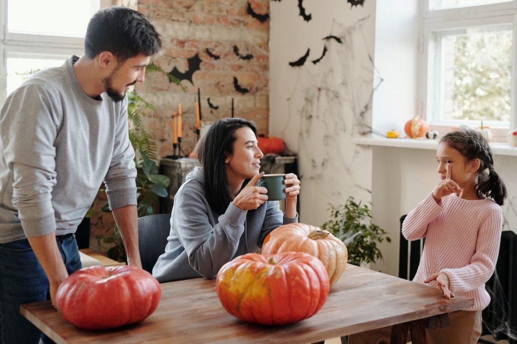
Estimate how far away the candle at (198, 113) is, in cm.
398.0
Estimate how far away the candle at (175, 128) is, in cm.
388.9
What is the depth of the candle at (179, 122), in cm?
378.9
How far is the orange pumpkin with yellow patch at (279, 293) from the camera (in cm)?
135.9
